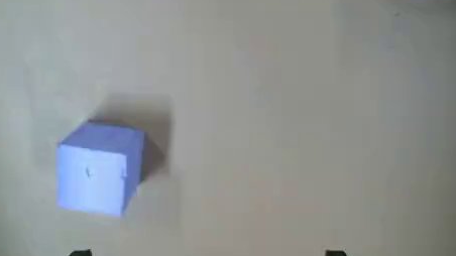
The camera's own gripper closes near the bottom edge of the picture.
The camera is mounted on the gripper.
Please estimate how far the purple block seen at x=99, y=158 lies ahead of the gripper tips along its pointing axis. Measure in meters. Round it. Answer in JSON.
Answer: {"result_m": 0.17}
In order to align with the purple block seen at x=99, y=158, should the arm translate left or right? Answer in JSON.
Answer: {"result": "left"}
